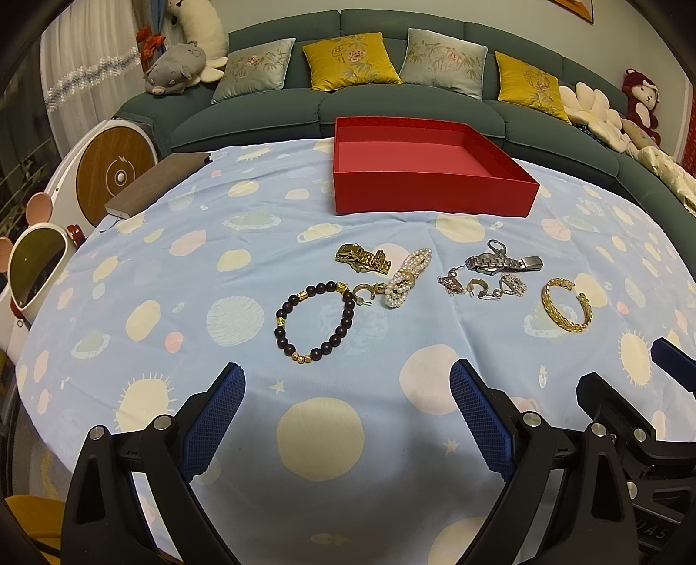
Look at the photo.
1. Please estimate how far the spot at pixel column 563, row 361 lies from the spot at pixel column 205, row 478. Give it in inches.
10.4 inches
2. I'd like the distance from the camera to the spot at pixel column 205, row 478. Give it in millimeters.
118 millimeters
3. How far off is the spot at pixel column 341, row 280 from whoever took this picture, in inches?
8.5 inches
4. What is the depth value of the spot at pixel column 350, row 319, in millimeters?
192 millimeters
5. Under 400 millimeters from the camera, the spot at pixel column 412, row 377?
Yes
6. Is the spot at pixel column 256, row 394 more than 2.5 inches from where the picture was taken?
Yes
